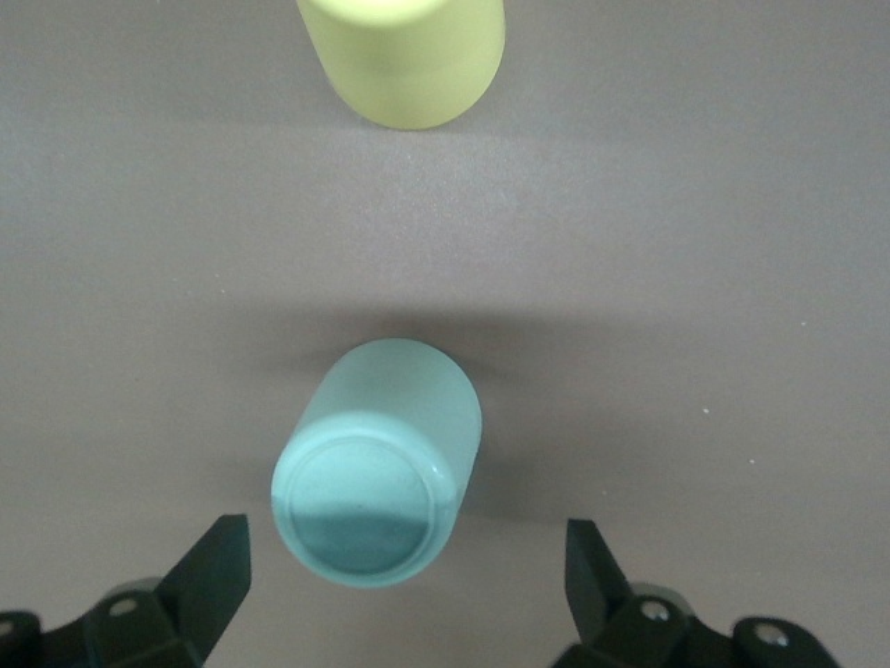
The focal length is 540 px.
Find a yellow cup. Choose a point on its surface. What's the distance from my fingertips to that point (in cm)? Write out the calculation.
Where the fingertips would meet: pixel (413, 532), depth ~ 16.4 cm
Yellow cup: pixel (409, 63), depth ~ 16.6 cm
Ahead = object depth - fingertip depth = 16.6 - 16.4 = 0.2 cm
Right of the fingertips ~ -0.1 cm
Down from the fingertips ~ -14.4 cm
Straight-line distance = sqrt(ahead**2 + right**2 + down**2) = sqrt(0.2**2 + (-0.1)**2 + (-14.4)**2) = 14.4 cm
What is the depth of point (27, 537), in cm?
25.4
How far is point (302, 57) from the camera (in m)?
0.218
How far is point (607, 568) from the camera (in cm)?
12.1
